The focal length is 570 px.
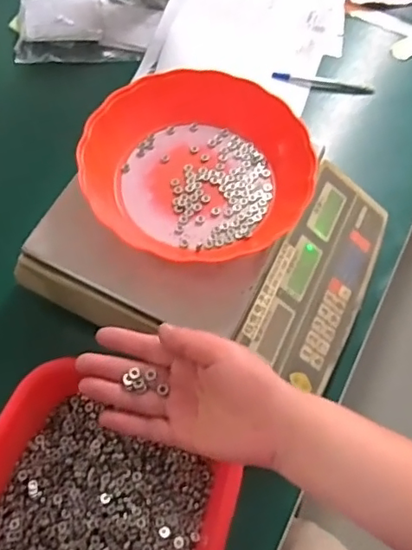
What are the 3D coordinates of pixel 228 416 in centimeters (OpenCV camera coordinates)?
(1.5, 9.3, 38.1)

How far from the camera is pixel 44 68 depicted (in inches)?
29.70

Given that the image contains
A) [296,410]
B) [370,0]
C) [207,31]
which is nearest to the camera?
[296,410]

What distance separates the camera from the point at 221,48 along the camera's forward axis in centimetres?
78.3

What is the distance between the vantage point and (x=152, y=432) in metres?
0.410

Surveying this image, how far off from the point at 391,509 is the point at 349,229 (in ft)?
1.050

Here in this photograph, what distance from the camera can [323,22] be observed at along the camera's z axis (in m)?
0.799

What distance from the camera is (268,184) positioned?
1.805ft

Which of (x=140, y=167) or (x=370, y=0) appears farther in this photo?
(x=370, y=0)

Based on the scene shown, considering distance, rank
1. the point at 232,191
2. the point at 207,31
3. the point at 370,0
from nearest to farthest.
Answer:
1. the point at 232,191
2. the point at 207,31
3. the point at 370,0

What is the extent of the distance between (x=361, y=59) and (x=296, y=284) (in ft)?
1.466

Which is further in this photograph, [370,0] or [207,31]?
[370,0]

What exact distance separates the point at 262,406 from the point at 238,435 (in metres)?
0.026

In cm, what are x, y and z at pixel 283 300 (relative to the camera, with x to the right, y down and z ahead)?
(7.4, 2.3, 54.8)

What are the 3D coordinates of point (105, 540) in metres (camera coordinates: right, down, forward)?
(-0.086, 0.224, 0.492)

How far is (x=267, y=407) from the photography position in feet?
1.213

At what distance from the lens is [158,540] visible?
0.499 metres

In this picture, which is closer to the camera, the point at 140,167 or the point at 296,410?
the point at 296,410

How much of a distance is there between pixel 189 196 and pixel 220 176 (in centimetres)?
3.9

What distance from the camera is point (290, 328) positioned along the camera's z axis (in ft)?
1.788

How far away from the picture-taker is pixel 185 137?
0.570m

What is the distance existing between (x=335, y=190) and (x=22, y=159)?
15.66 inches

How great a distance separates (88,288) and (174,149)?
16.4cm
